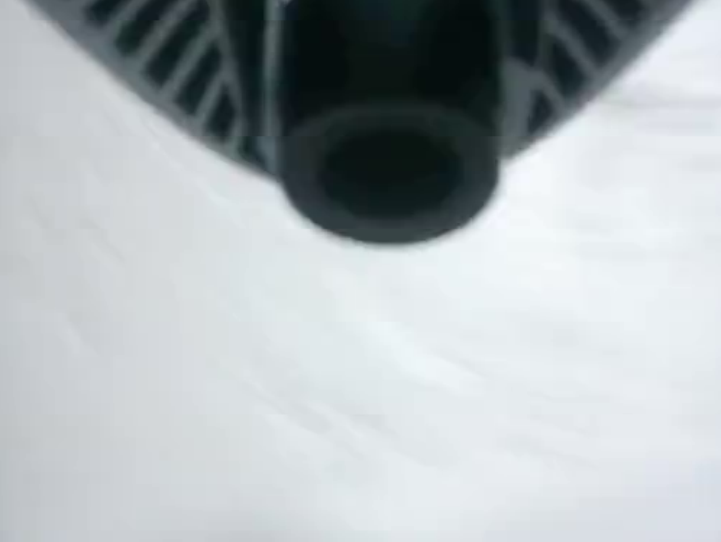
- How far is point x=52, y=271 away from point x=106, y=258? [centimetres] Number only.
= 1.9
- Say the depth of point x=38, y=180. [centimetres] Number only.
= 19.2
- Say the depth of point x=78, y=235. [centimetres] Number only.
= 19.6
- Please compute the straight-line distance between point x=38, y=180 and point x=42, y=344. [centimetres] Number only.
= 5.4
- I'd like the distance from the camera to point x=100, y=209. [centimetres] Number only.
= 19.3
